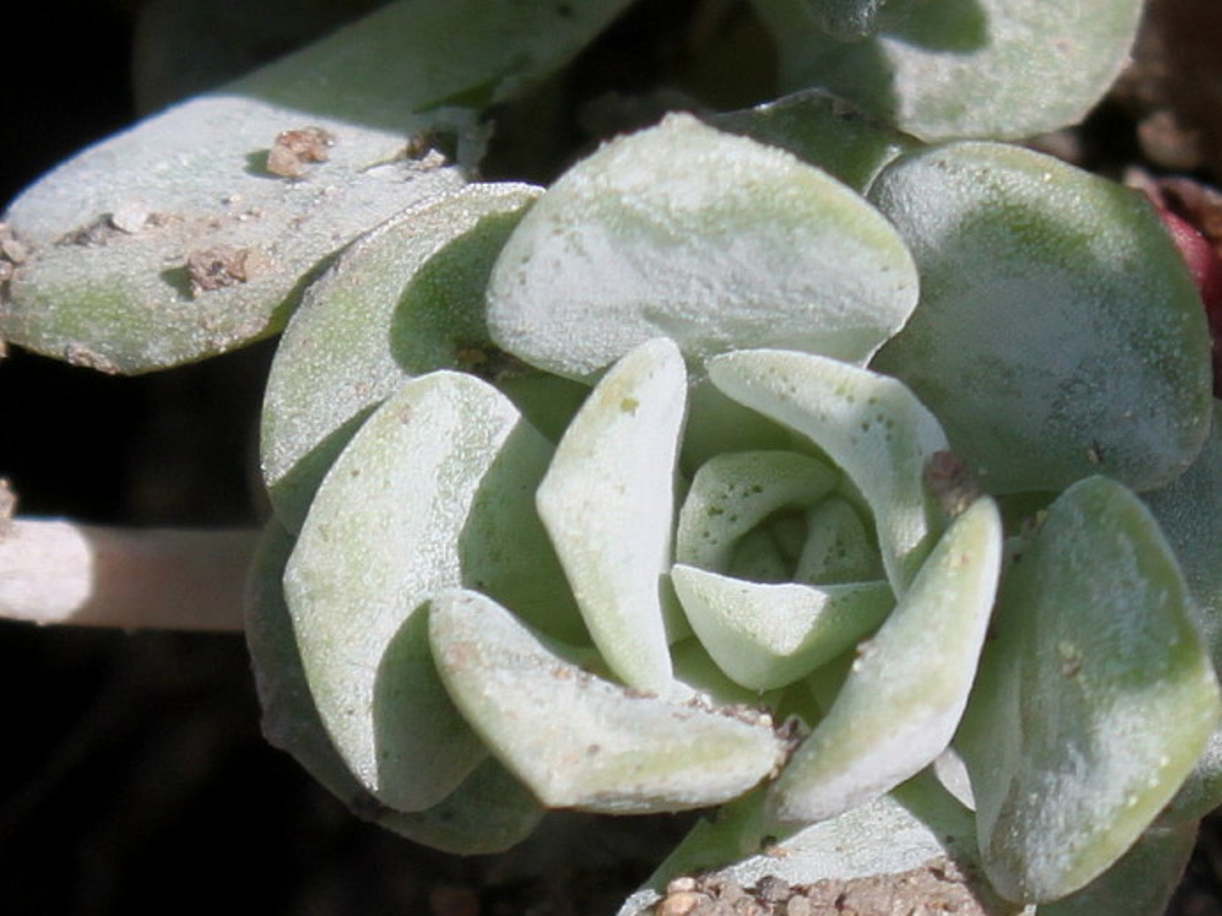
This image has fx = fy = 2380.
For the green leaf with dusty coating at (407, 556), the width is 1.0 cm.
